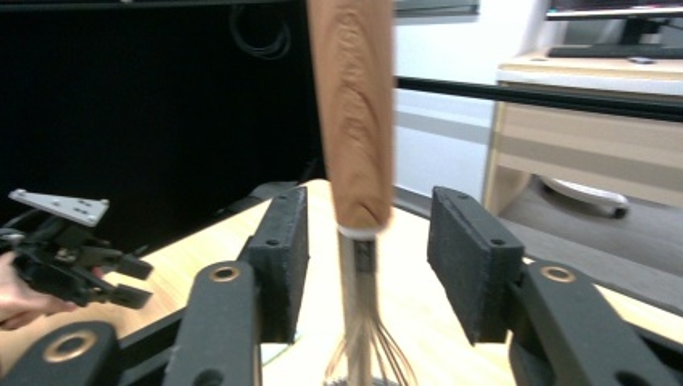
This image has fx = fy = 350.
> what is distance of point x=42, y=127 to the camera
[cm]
111.9 centimeters
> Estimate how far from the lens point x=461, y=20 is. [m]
1.356 meters
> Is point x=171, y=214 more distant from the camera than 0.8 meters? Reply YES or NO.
YES
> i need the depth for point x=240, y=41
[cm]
148.7 centimeters
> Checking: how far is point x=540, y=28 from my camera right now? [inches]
58.7 inches
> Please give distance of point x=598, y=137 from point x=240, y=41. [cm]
142.5 centimeters
